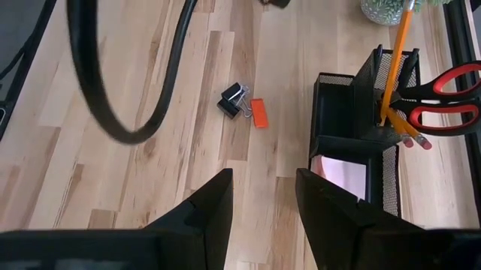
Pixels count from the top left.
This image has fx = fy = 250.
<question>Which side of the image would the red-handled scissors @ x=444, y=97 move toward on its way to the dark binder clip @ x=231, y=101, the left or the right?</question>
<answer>left</answer>
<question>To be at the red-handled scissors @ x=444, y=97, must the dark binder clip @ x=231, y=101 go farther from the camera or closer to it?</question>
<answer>closer</answer>
